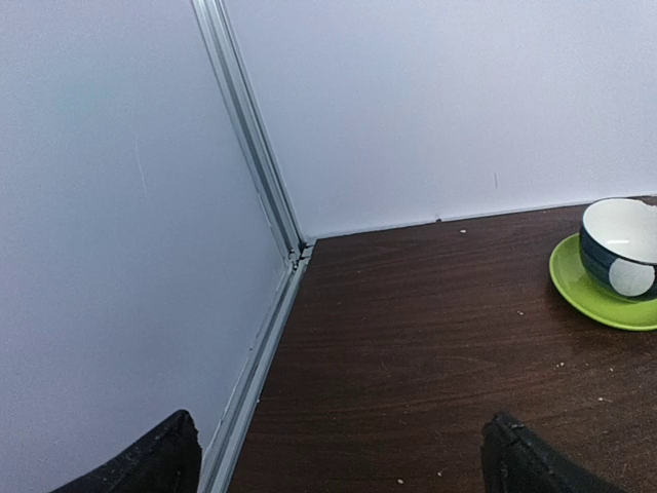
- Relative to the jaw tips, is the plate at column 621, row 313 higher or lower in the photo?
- Higher.
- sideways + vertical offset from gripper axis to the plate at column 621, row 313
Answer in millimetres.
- 249 millimetres to the right, 54 millimetres down.
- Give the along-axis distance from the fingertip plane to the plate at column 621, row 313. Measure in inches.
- 5.1 inches.
